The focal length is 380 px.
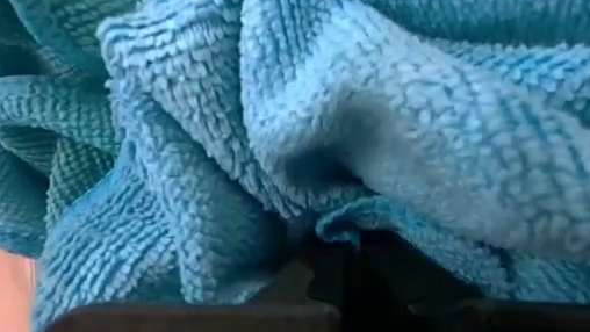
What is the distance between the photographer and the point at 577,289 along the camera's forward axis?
2.84 inches

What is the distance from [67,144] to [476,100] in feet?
0.348

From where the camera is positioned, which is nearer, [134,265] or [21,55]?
[134,265]

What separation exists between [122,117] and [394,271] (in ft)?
0.225

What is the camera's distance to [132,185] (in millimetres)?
93

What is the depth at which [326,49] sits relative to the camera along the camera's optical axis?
7.4 centimetres

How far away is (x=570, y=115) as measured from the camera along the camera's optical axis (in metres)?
0.067

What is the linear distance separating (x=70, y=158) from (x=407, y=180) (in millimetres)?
93

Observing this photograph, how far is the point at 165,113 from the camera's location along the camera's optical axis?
8.4cm

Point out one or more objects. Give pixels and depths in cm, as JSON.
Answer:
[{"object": "turquoise towel", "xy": [409, 103], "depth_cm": 6.8}]

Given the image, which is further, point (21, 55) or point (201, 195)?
point (21, 55)

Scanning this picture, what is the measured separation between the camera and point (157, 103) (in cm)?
8.4

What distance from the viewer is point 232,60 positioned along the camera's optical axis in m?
0.081

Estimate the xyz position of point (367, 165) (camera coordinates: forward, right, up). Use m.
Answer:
(0.076, 0.015, 0.000)

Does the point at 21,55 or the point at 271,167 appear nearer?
the point at 271,167

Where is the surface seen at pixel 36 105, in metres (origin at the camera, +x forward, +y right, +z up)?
(0.102, -0.068, 0.016)

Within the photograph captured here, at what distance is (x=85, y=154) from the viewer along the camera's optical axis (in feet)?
0.358
